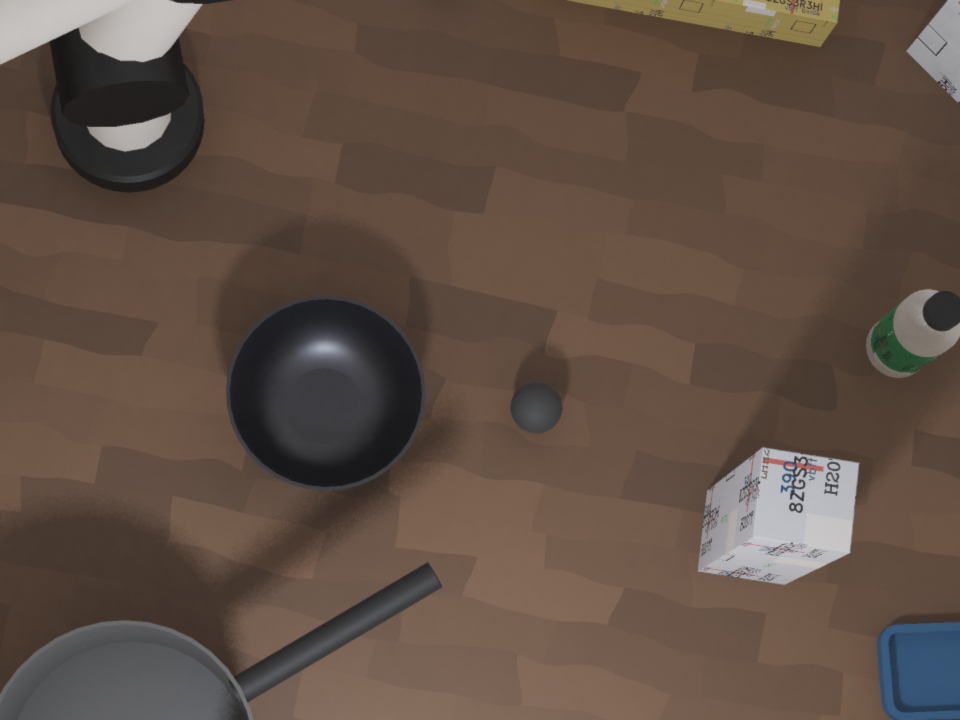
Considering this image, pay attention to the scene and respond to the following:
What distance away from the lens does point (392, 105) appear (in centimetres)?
181.2

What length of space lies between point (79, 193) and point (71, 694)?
412 millimetres

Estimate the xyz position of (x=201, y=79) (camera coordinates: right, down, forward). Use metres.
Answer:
(-0.235, -0.237, 1.800)

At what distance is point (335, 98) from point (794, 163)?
15.68 inches

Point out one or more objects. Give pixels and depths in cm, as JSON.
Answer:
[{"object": "bowl", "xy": [325, 393], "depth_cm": 174.7}, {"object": "bottle", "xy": [914, 333], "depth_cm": 170.4}]

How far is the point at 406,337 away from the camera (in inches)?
67.24

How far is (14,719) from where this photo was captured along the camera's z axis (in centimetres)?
165.2

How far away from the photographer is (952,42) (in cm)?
179.8

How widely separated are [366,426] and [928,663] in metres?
0.501

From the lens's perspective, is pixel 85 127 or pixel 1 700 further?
pixel 85 127

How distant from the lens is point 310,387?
1.747m

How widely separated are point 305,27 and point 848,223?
1.622 feet

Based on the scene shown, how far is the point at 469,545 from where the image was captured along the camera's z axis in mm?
1736

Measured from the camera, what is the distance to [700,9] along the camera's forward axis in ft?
5.982

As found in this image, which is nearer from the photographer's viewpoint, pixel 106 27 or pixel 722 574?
pixel 106 27

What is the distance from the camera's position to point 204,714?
1681mm

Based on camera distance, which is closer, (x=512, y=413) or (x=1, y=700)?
(x=1, y=700)

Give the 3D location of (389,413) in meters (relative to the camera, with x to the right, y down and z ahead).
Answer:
(-0.074, 0.044, 1.738)
